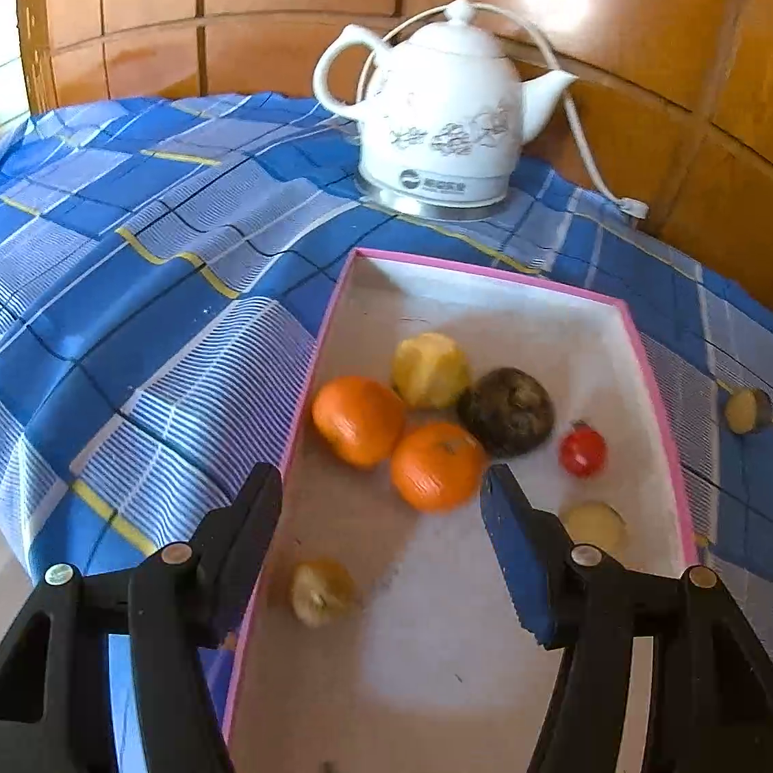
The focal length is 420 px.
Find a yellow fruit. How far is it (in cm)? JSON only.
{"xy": [430, 372], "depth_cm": 19.6}
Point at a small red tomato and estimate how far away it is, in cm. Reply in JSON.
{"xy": [582, 452], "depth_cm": 18.5}
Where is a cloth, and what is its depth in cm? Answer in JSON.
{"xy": [126, 276], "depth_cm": 26.8}
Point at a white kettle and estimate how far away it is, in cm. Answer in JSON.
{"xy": [445, 116], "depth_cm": 29.1}
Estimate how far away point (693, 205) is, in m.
0.383
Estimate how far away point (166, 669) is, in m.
0.044
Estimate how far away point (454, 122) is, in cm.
29.3
